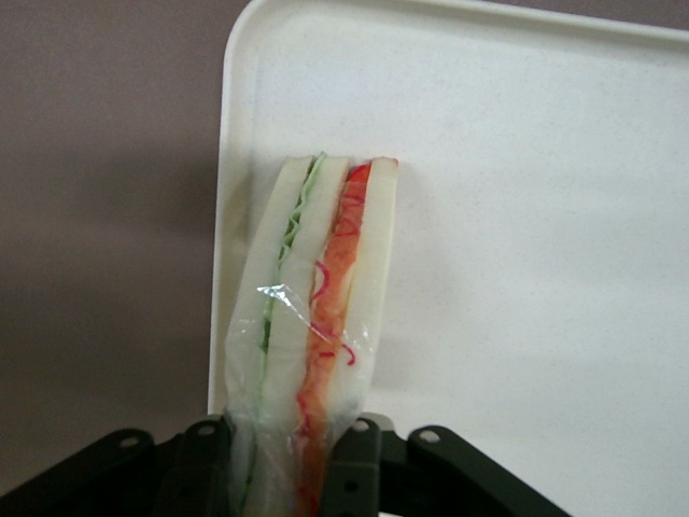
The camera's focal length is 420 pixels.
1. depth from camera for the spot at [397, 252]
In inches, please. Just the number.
7.6
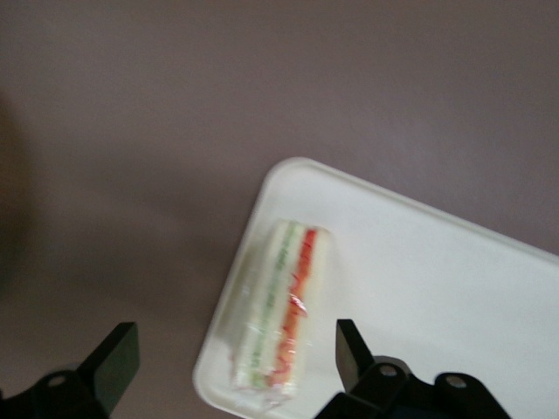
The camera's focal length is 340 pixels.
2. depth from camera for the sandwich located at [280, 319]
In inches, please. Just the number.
10.4
